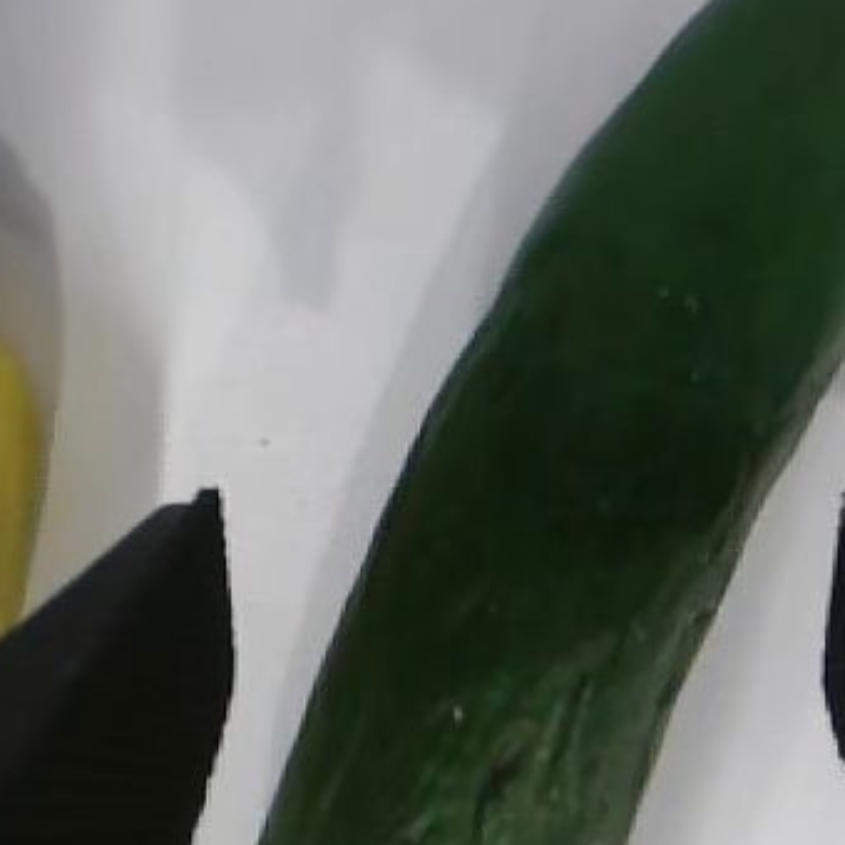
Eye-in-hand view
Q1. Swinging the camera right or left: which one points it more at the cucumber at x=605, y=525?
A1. right

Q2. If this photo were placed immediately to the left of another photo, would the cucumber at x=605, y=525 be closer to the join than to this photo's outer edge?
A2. yes

